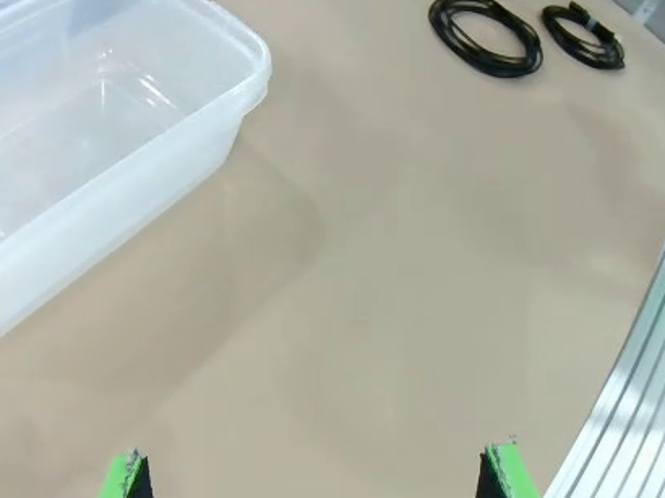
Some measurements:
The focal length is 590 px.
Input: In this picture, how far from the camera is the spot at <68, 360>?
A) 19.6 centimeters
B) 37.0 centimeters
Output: B) 37.0 centimeters
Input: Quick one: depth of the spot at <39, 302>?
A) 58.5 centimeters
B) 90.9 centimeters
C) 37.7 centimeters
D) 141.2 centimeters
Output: C) 37.7 centimeters
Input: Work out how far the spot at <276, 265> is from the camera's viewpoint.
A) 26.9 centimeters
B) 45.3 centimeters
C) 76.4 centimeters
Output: B) 45.3 centimeters
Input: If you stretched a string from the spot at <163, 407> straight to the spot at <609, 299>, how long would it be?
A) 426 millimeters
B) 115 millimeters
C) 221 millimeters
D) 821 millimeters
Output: A) 426 millimeters
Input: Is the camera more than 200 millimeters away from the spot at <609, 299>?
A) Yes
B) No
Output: A) Yes
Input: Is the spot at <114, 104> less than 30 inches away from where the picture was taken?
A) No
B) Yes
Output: B) Yes
